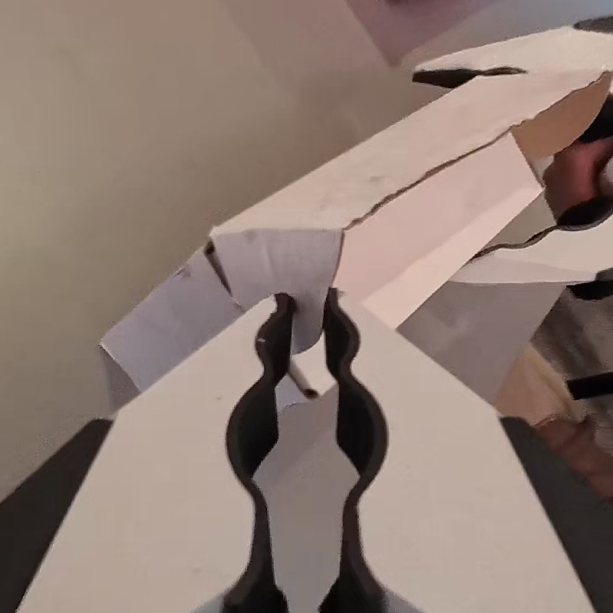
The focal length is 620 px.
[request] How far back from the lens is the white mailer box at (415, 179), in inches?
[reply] 8.3 inches.
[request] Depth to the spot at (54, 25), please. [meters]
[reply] 0.280 meters.
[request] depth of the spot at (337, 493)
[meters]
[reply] 0.290 meters.
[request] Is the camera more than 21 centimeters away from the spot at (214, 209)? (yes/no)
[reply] Yes.
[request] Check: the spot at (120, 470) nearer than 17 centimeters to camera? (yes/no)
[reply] Yes.
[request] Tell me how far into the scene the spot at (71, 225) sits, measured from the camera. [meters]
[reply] 0.259 meters.
